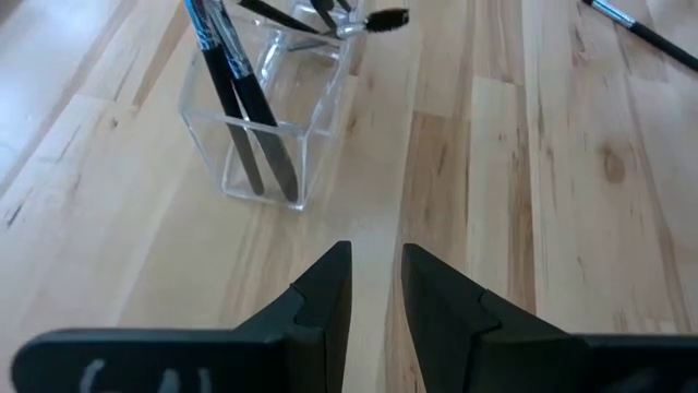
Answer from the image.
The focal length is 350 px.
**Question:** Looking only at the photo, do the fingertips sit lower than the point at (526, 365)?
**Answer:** No.

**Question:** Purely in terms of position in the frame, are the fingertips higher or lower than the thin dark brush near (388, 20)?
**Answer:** Lower.

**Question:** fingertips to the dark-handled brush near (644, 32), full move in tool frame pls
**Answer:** Right: 257 mm, then up: 91 mm, then forward: 258 mm.

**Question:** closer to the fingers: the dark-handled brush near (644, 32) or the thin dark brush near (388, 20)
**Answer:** The thin dark brush.

